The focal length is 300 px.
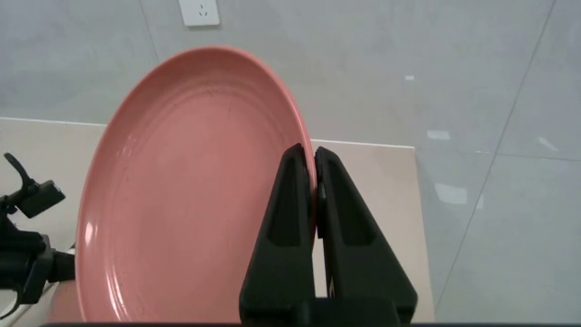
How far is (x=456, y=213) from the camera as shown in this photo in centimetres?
73.7

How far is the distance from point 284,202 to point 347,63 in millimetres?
583

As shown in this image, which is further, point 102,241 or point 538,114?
point 538,114

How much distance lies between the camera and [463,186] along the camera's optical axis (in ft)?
2.275

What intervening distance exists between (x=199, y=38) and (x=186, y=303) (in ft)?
2.119

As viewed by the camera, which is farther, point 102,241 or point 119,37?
point 119,37

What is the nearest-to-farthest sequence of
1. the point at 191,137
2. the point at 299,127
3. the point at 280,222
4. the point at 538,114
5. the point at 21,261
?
the point at 280,222 < the point at 299,127 < the point at 191,137 < the point at 21,261 < the point at 538,114

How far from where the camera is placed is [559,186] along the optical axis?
628 mm

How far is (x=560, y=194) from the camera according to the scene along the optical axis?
2.092 ft

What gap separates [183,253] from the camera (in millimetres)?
158

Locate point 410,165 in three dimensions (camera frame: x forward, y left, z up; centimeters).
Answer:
(59.0, -23.7, -0.4)

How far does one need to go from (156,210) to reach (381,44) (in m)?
0.542

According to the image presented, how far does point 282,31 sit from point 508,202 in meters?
0.641

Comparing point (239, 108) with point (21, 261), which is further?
point (21, 261)

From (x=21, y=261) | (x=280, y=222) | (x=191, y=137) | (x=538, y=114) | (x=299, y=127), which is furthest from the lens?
(x=538, y=114)

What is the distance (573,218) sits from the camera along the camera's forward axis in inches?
26.02

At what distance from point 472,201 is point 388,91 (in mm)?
345

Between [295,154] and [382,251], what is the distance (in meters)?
0.049

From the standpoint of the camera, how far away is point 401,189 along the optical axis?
21.12 inches

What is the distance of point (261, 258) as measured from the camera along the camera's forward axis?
0.072 meters

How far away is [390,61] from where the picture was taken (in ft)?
1.934

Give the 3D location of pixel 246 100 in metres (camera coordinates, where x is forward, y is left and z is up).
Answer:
(0.152, 0.022, 0.032)

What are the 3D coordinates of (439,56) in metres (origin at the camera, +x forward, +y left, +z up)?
(0.557, -0.279, 0.201)
